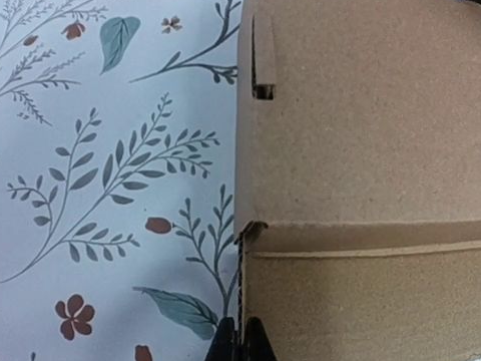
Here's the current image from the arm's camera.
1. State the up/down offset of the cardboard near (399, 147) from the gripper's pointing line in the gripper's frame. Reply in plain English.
From the hand camera's perspective, the cardboard is offset from the gripper centerline by 5cm up.
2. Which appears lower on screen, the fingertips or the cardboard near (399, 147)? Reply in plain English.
In the image, the fingertips appear lower than the cardboard near (399, 147).
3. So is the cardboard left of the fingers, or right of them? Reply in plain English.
In the photo, the cardboard is found to the right of the gripper.
